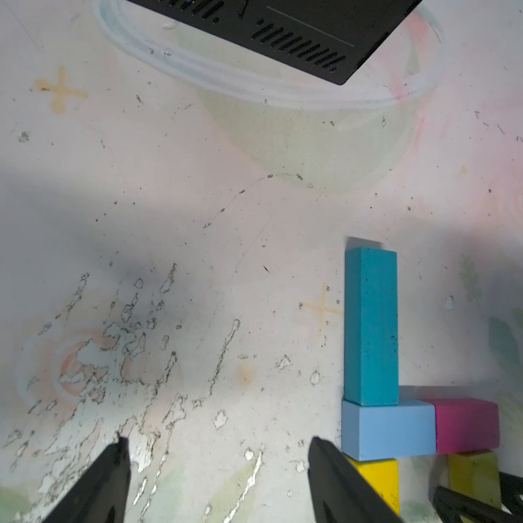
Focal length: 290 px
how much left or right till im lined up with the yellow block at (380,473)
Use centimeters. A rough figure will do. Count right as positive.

+9

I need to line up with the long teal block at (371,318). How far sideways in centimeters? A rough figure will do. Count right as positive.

+9

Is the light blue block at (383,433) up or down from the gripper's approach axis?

down

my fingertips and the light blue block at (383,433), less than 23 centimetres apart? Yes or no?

yes

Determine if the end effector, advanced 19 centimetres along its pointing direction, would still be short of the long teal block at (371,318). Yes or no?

no

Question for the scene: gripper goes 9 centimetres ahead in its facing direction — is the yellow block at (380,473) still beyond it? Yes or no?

no

